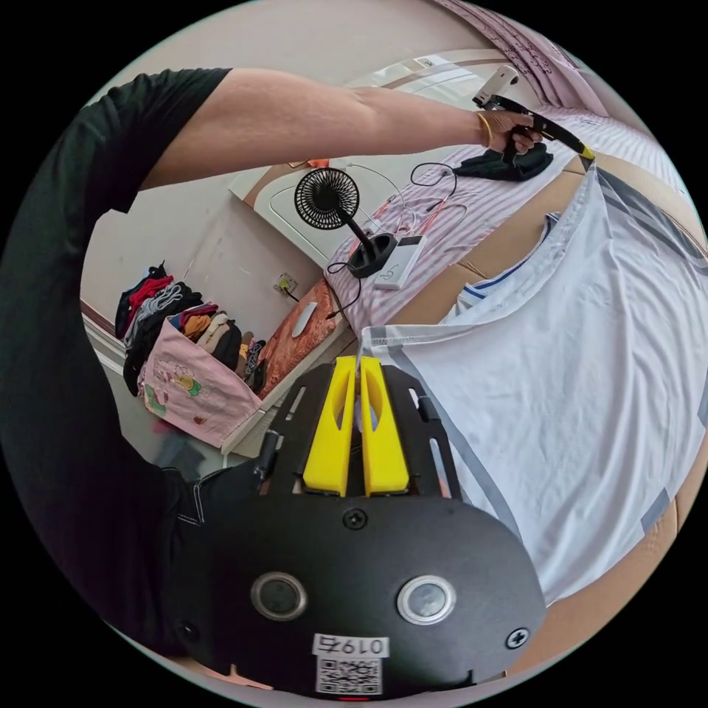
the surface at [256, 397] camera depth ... 856 millimeters
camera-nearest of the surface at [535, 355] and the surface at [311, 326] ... the surface at [535, 355]
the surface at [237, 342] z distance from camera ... 1015 millimeters
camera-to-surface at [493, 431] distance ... 196 millimeters
